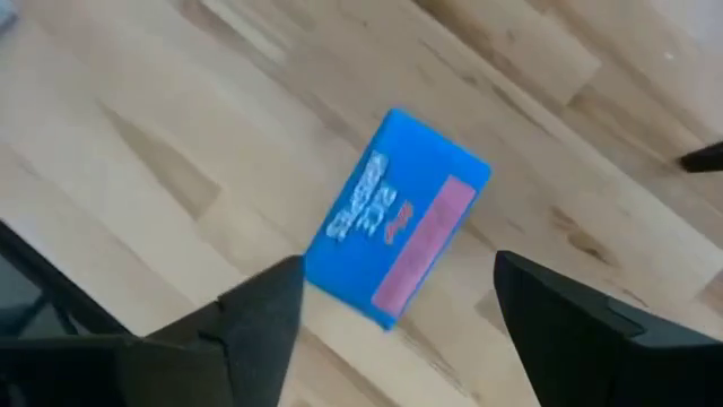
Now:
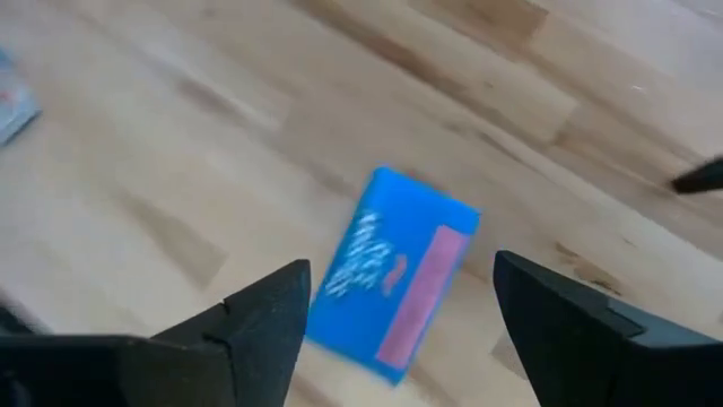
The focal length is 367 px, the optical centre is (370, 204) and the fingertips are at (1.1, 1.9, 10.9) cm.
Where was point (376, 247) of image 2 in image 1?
[382, 193]
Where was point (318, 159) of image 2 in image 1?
[324, 97]
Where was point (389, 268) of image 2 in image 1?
[392, 215]
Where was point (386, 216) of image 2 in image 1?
[396, 162]
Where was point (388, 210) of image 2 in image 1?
[397, 156]
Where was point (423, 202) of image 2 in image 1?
[434, 152]
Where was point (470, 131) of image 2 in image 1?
[486, 85]
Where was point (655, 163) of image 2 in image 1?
[668, 137]
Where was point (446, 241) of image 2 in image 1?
[453, 193]
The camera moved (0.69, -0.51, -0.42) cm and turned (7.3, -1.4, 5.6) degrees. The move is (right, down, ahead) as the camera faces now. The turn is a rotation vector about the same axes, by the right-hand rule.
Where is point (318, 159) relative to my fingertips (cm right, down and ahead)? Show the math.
Same point in image 1: (324, 97)
Lens distortion: small
With the camera's turn undone = (324, 97) rotated by (-7.3, 1.4, -5.6) degrees = (327, 151)
Shift in x = 327 - 318 = 9 px, too small to triangulate
Depth by eye: about 26.5 cm
Right of the camera = (x - centre x) * depth / focal length = (318 - 370) * 26.5 / 367 = -3.8 cm
Down from the camera = (y - centre y) * depth / focal length = (159 - 204) * 26.5 / 367 = -3.2 cm
Offset = (right, down, depth) - fingertips = (-3.8, -3.2, 26.5) - (1.1, 1.9, 10.9) = (-4.9, -5.1, 15.6) cm
Between the fingers? no
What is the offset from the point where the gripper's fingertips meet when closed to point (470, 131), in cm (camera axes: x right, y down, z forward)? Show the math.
Same point in image 1: (486, 85)
Lens distortion: small
With the camera's turn undone = (486, 85) rotated by (-7.3, 1.4, -5.6) degrees = (482, 123)
Shift in x = 482 - 470 = 12 px
Pixels from centre = 482 - 370 = 112 px
Depth = (focal length * move right - pixels from centre * move ahead) / shift = (367 * 0.69 - 112 * (-0.42)) / 12 = (253.23 - (-47.04)) / 12 = 300.27 / 12 = 25.0 cm
Right of the camera = (x - centre x) * depth / focal length = (470 - 370) * 25.0 / 367 = 6.8 cm
Down from the camera = (y - centre y) * depth / focal length = (131 - 204) * 25.0 / 367 = -5.0 cm
Offset = (right, down, depth) - fingertips = (6.8, -5.0, 25.0) - (1.1, 1.9, 10.9) = (5.7, -6.9, 14.1) cm
Between the fingers? no
